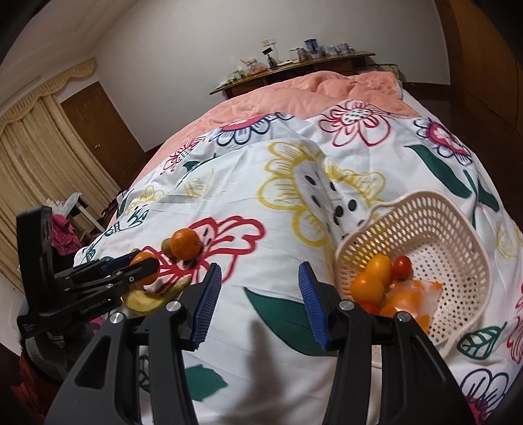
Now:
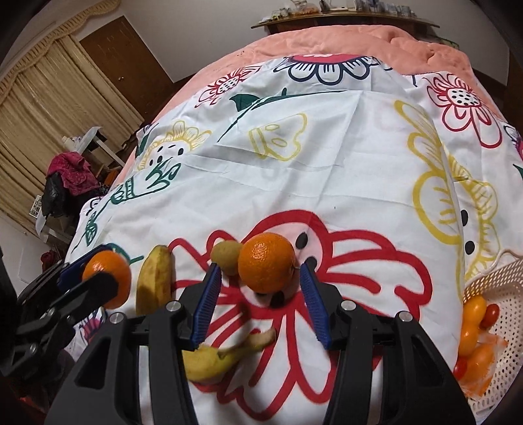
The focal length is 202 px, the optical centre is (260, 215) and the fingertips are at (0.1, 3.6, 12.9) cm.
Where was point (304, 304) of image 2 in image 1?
[204, 260]
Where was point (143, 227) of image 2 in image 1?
[126, 244]
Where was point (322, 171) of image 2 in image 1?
[217, 196]
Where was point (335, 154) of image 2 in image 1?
[223, 186]
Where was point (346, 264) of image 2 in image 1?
[222, 234]
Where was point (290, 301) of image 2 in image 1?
[199, 261]
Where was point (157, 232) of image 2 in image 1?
[134, 246]
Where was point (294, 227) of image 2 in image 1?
[202, 227]
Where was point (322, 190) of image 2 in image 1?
[215, 205]
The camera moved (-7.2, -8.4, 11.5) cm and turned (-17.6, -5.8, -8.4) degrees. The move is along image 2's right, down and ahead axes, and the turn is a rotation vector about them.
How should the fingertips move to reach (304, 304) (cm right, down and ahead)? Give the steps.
Same point in image 1: (204, 260)
Lens distortion: small
Corrected for the turn = (204, 260) rotated by (17.6, 5.8, 8.4) degrees = (225, 190)
Disparity in y = 190 − 304 = -114 px
Pixels from centre = 190 − 215 = -25 px
Depth = (focal length × move down − pixels from centre × move ahead) ÷ disparity = (202 × (-8.4) − (-25) × 11.5) ÷ (-114) = (-1696.8 − (-287.5)) ÷ (-114) = -1409.3 ÷ (-114) = 12.4 cm
Right of the camera ≈ 3.0 cm
Down from the camera ≈ 6.0 cm
From the fingertips = (right, down, depth) − fingertips = (3.0, 6.0, 12.4) − (0.1, 3.6, 12.9) = (2.9, 2.4, -0.5) cm
Between the fingers? no
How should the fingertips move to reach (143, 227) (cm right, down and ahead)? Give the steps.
Same point in image 1: (126, 244)
Lens distortion: significant, but it mostly cancels in the depth
Corrected for the turn = (126, 244) rotated by (17.6, 5.8, 8.4) degrees = (154, 164)
Disparity in y = 164 − 227 = -63 px
Pixels from centre = 164 − 215 = -51 px
Depth = (focal length × move down − pixels from centre × move ahead) ÷ disparity = (202 × (-8.4) − (-51) × 11.5) ÷ (-63) = (-1696.8 − (-586.5)) ÷ (-63) = -1110.3 ÷ (-63) = 17.6 cm
Right of the camera ≈ -11.7 cm
Down from the camera ≈ 1.2 cm
From the fingertips = (right, down, depth) − fingertips = (-11.7, 1.2, 17.6) − (0.1, 3.6, 12.9) = (-11.8, -2.4, 4.7) cm
Between the fingers? no
